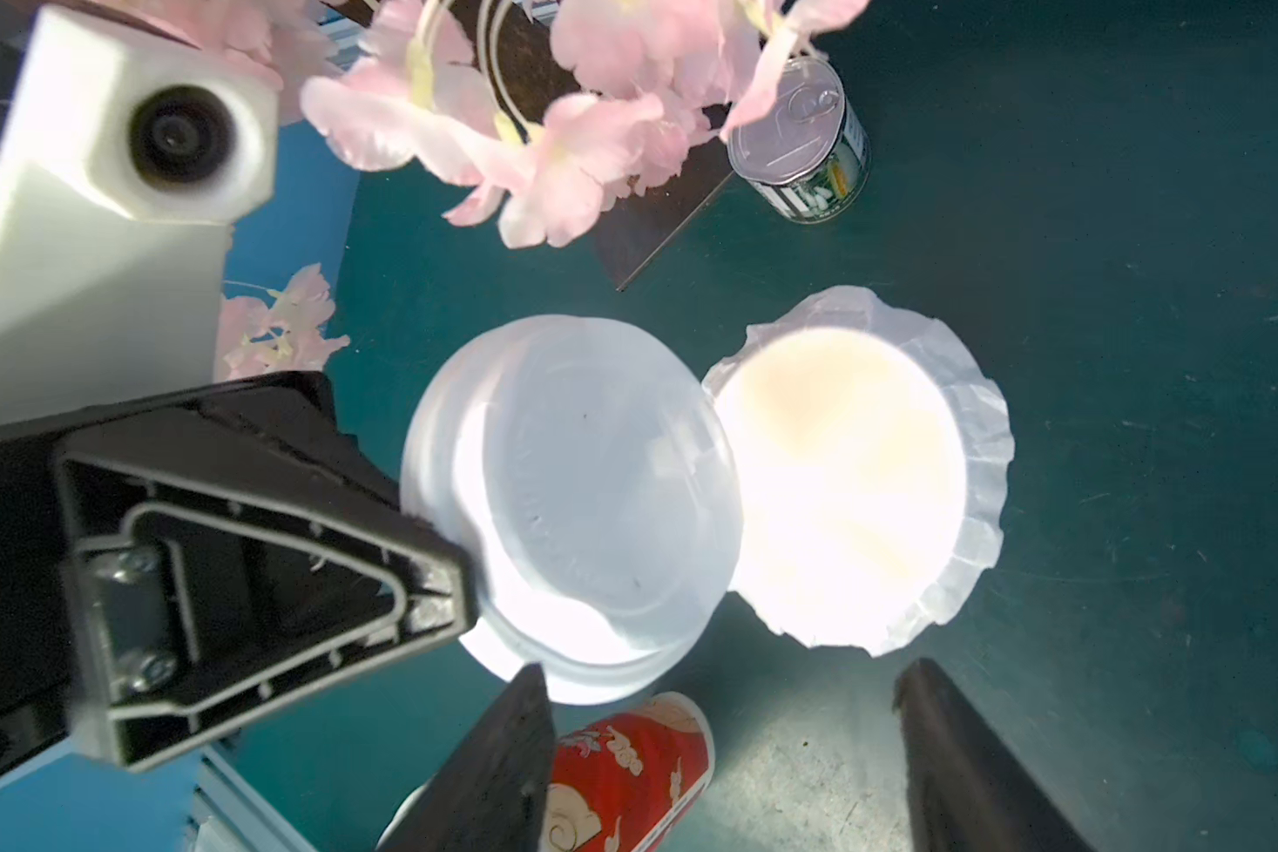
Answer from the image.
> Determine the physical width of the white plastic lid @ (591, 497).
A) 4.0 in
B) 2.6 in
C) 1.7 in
B) 2.6 in
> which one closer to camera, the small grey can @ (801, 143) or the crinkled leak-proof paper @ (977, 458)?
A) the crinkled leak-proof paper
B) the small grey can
A) the crinkled leak-proof paper
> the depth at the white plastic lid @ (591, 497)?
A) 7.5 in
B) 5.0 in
B) 5.0 in
